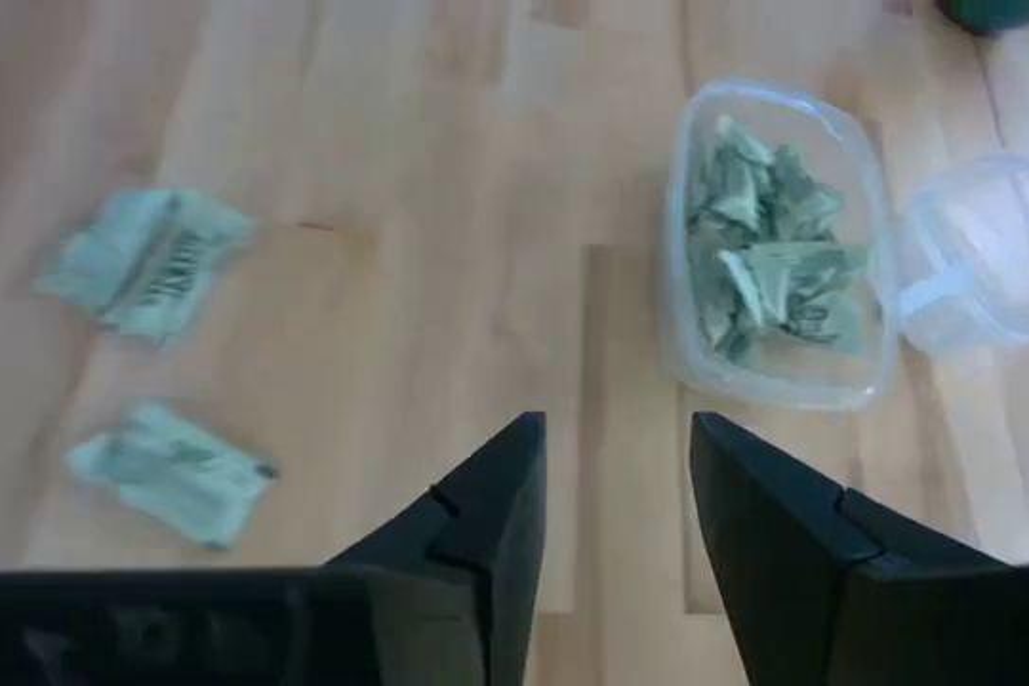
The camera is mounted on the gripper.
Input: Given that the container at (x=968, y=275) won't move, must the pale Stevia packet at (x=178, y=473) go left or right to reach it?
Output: right
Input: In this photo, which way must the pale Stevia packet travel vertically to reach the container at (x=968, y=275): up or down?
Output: up
